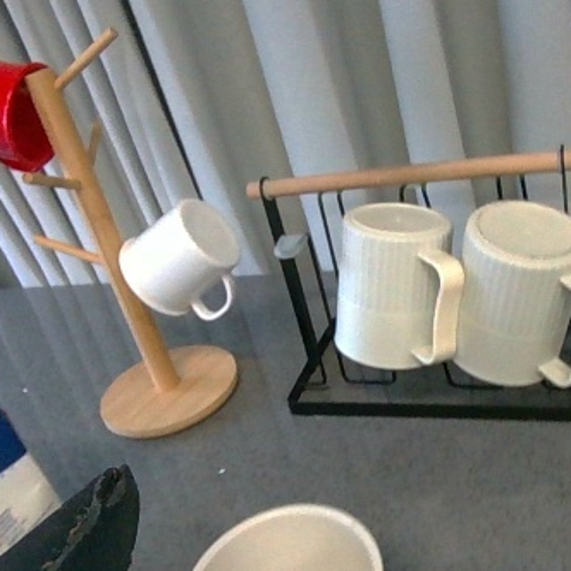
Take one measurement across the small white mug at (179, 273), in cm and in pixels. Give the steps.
True size: about 9.2 cm
Edges: (143, 300), (234, 235)
Apparent size = sqrt((234 - 143)^2 + (300 - 235)^2) = 112 px
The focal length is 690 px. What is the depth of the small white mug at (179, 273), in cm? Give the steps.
Depth = focal length * true size / apparent size = 690 * 9.2 / 112 = 56.7 cm
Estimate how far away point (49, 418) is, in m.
0.663
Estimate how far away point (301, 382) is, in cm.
60.1
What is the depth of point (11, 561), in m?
0.076
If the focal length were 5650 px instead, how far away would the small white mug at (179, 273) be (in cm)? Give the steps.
Depth = focal length * true size / apparent size = 5650 * 9.2 / 112 = 464.1 cm
